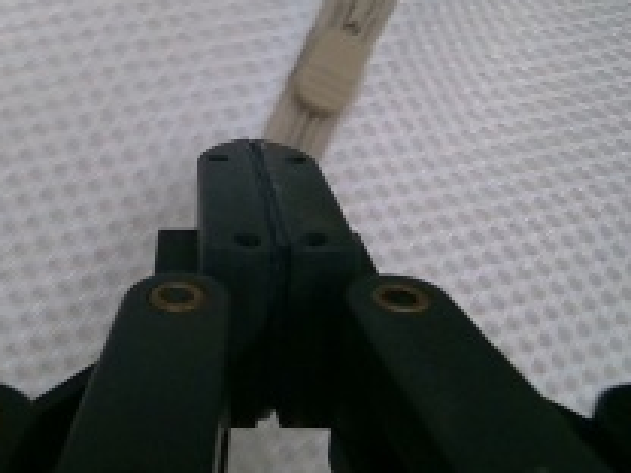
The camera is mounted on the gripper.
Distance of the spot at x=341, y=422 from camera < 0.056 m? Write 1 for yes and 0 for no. 0
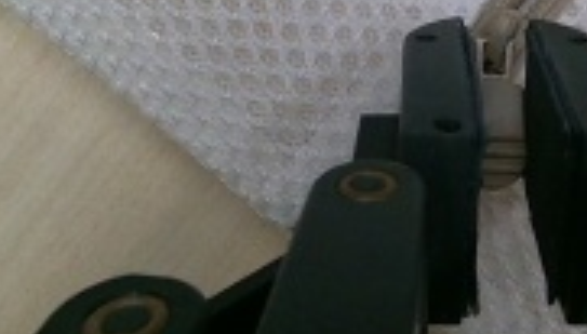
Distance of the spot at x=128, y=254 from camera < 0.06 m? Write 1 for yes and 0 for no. 0
